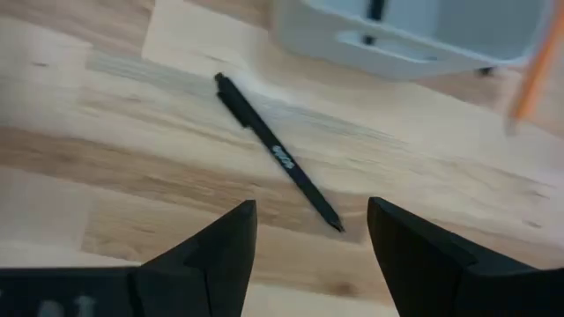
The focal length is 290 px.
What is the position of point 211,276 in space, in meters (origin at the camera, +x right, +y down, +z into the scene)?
(-0.016, 0.025, 0.061)

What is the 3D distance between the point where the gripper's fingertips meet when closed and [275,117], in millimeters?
106

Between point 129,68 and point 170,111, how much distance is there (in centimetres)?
3.6

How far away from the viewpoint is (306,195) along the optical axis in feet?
0.677

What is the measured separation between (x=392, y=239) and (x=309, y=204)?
127 mm

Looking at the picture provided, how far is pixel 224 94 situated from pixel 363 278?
0.577 feet

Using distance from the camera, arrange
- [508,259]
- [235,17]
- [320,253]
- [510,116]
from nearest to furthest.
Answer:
1. [508,259]
2. [235,17]
3. [320,253]
4. [510,116]

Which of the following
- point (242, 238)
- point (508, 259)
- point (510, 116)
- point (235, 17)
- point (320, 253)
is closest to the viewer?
point (508, 259)

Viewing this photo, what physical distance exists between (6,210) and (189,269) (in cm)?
19.2

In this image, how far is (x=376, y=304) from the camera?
231 millimetres

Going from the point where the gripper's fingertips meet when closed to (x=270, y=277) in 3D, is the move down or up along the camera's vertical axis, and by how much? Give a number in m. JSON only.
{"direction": "down", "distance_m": 0.067}

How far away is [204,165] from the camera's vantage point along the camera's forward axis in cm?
19.5

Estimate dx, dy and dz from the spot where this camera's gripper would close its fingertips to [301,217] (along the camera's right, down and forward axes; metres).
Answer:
(0.002, 0.022, 0.102)

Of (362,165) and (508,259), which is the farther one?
(362,165)

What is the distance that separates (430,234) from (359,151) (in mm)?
146

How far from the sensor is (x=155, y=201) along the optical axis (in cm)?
19.1

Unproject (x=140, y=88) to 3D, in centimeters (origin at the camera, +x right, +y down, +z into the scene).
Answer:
(-9.3, -4.7, 18.3)

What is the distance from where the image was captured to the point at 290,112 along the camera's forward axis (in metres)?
0.203

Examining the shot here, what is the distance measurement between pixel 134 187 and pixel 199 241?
14.0cm

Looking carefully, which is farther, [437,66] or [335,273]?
[335,273]

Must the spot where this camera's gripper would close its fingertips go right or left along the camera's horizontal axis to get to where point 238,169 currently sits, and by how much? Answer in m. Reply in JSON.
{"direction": "left", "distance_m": 0.043}

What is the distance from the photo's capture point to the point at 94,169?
18.2 cm

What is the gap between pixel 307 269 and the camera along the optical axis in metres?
0.217

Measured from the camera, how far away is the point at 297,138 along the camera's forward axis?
0.206 meters

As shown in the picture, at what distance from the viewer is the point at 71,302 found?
37mm

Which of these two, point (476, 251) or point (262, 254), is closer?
point (476, 251)

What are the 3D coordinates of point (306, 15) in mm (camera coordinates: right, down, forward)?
(10, -70, 136)
